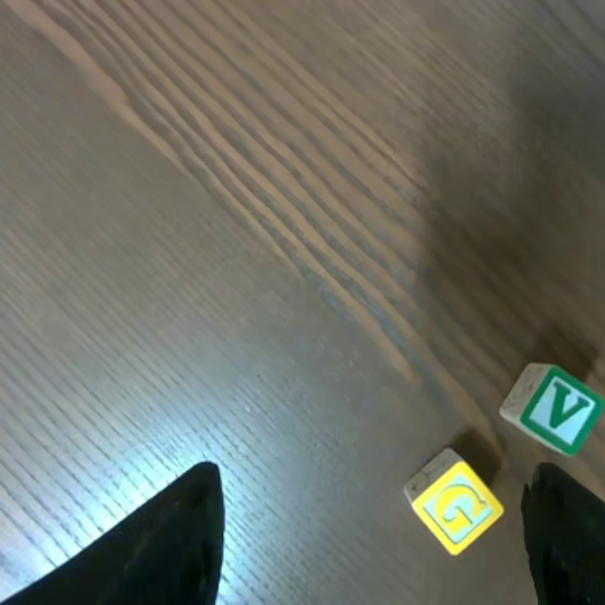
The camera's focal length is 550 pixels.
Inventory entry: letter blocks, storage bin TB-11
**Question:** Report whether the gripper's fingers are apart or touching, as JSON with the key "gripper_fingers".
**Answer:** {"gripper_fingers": "apart"}

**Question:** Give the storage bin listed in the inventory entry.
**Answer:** Bin TB-11

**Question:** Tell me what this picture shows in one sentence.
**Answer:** Two small letter blocks, a green-framed one with a V and a yellow-framed one with a G, sit on a brown wood-grain surface, with dark gripper fingers at the bottom edge.

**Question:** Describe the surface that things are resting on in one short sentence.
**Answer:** It is a brown surface with a wood-grain pattern.

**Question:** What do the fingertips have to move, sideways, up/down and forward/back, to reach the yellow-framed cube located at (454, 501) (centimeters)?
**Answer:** 3.7 centimeters to the right, 10.8 centimeters down and 10.2 centimeters forward from the fingertips.

